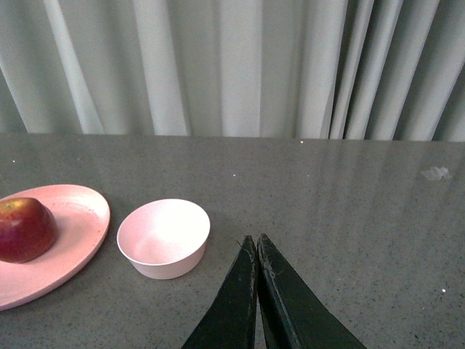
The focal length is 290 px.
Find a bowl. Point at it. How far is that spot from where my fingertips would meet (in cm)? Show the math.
Where the fingertips would meet: at (255, 243), depth ≈ 10.0 cm
Bowl: at (162, 236), depth ≈ 43.3 cm
Forward = object depth − fingertip depth = 43.3 − 10.0 = 33.3 cm
Right of the fingertips ≈ -11.3 cm
Down from the fingertips ≈ 6.5 cm
Distance = √(forward² + right² + down²) = √(33.3² + (-11.3)² + 6.5²) = 35.8 cm
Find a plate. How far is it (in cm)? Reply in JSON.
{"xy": [80, 209], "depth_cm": 48.3}
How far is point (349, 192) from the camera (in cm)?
53.0
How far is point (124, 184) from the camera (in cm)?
55.6
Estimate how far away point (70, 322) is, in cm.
32.1
